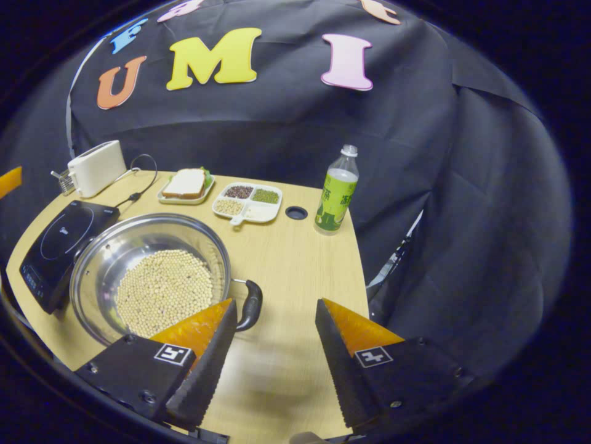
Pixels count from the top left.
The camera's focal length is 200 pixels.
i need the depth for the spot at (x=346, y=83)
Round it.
In camera coordinates, the spot at (x=346, y=83) has a depth of 47 centimetres.
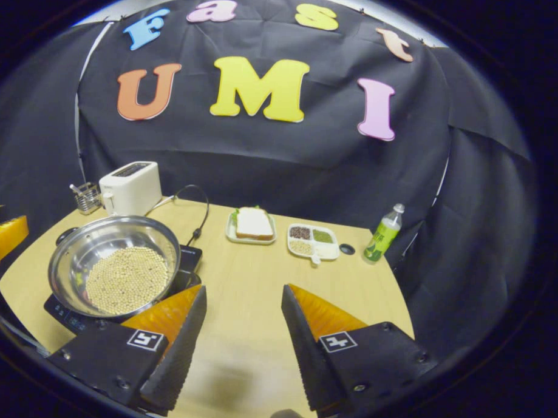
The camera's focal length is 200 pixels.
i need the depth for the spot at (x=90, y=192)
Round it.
In camera coordinates, the spot at (x=90, y=192) has a depth of 44 centimetres.
